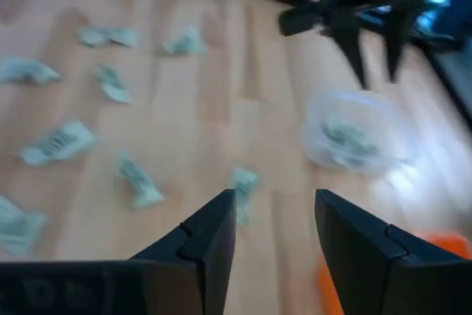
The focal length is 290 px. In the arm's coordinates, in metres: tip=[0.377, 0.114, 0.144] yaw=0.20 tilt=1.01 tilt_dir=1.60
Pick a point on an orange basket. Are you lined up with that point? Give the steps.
Orange basket: at (452, 241)
Spot straight below the gripper: (218, 289)
Error right in the image ≈ 0.219 m
Error up in the image ≈ 0.045 m
Image right, in the arm's axes = (cos(yaw), sin(yaw)) = (cos(0.20), sin(0.20)) = (0.980, 0.199)
Image up, in the arm's axes = (-sin(yaw), cos(yaw)) = (-0.199, 0.980)
Move = error right · image right + error up · image up = 0.219 · (0.980, 0.199) + 0.045 · (-0.199, 0.980) = (0.206, 0.088) m
New position = tip + move = (0.377, 0.114) + (0.206, 0.088) = (0.583, 0.202) m
Distance to move = √(0.206² + 0.088²) = 0.224 m
Lined up (within 0.02 m)? 0.224 ≥ 0.02, so no
